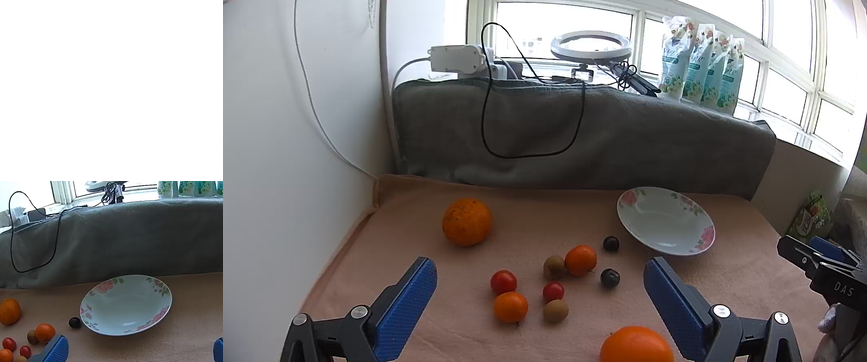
(1) Range to the dark plum seen at (75, 322)?
[1] 33.3 centimetres
[2] 19.1 centimetres
[3] 10.9 centimetres
Solution: [1]
(2) Figure out the depth difference between the spot at pixel (92, 249) and the closer spot at pixel (168, 207)
[1] 28.9 centimetres
[2] 2.9 centimetres
[3] 6.2 centimetres
[4] 13.4 centimetres
Solution: [3]
(3) Depth to the empty floral plate seen at (126, 305), please.
[1] 16.6 centimetres
[2] 76.6 centimetres
[3] 164.6 centimetres
[4] 35.6 centimetres
Solution: [4]
(4) Is the spot at pixel (27, 211) nearer to the camera than the spot at pixel (178, 276), or the other way round?
[1] the spot at pixel (27, 211)
[2] the spot at pixel (178, 276)
Solution: [2]
(5) Give me the range from the camera to the spot at pixel (127, 319).
[1] 18.5 centimetres
[2] 54.5 centimetres
[3] 31.8 centimetres
[4] 10.8 centimetres
Solution: [3]
(6) How much distance lies between the dark plum seen at (75, 322) and the spot at pixel (27, 211), point to point?
[1] 37.2 centimetres
[2] 85.6 centimetres
[3] 24.5 centimetres
[4] 56.4 centimetres
Solution: [1]
(7) Say how far the spot at pixel (120, 224) is from the empty floral plate seen at (126, 305).
[1] 16.8 centimetres
[2] 26.6 centimetres
Solution: [1]
